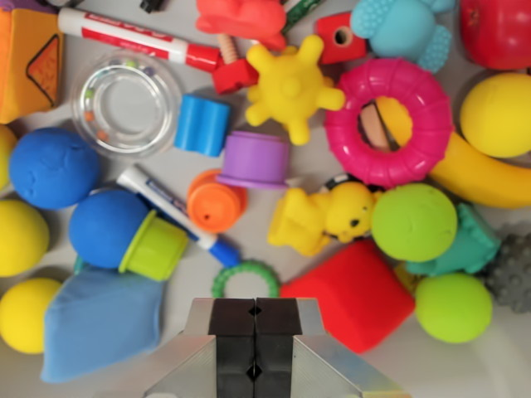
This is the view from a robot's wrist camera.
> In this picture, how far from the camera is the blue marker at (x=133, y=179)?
13.5in
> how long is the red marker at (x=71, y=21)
4.8in
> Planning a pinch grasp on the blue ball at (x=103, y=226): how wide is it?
1.9in
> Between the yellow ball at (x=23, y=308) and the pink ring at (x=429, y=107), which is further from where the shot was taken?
The yellow ball
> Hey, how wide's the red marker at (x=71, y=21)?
0.7in
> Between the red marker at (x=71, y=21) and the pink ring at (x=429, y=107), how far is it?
10.3in
